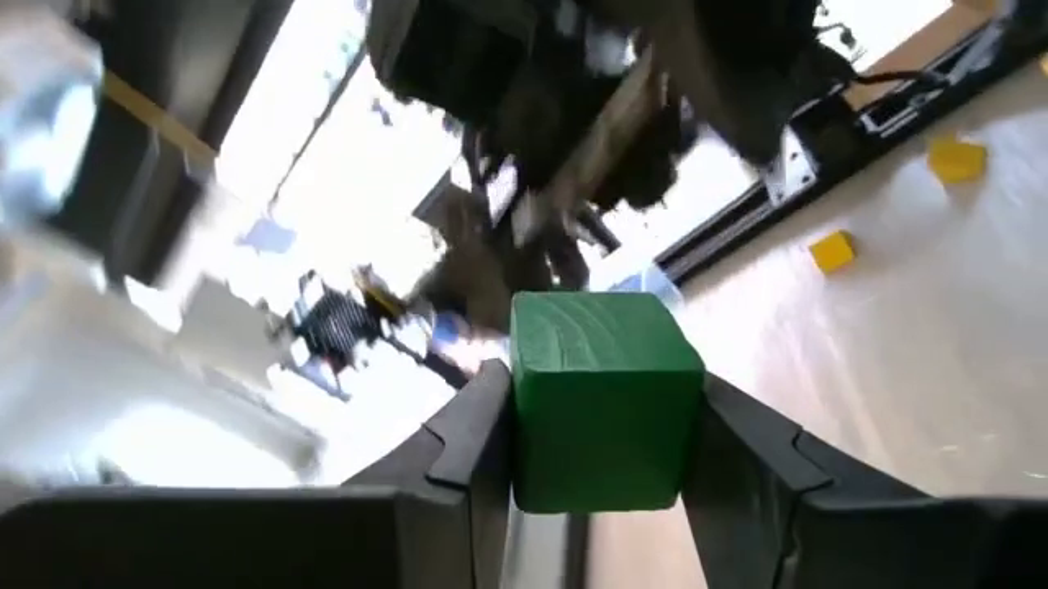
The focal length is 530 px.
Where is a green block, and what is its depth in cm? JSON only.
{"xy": [609, 370], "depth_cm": 8.2}
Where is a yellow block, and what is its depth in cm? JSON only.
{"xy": [831, 251], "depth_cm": 47.6}
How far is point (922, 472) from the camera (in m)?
0.33
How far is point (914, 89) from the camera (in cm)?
49.8
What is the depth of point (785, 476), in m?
0.06
